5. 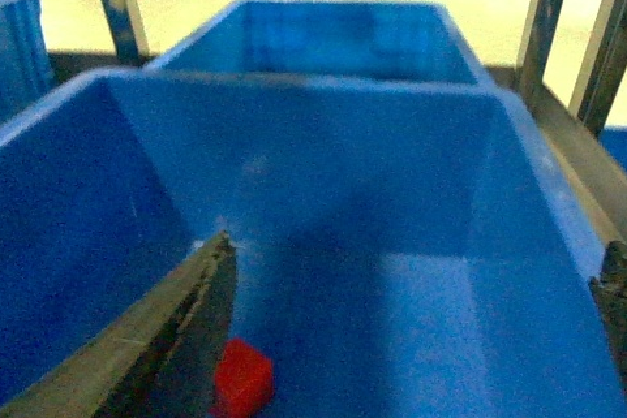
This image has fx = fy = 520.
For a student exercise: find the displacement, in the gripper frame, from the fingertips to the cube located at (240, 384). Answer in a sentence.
Go 3.6 inches to the left, 8.9 inches down and 4.9 inches forward.

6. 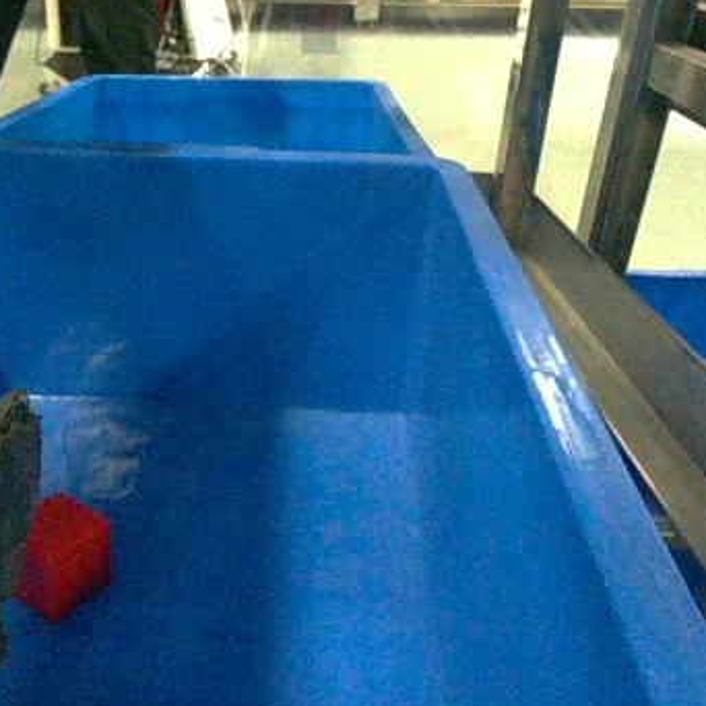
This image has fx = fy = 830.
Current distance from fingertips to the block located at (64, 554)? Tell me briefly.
My estimate: 12.0 inches.

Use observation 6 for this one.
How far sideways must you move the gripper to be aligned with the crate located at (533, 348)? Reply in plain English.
Roughly 2.5 inches to the right for the crate located at (533, 348).

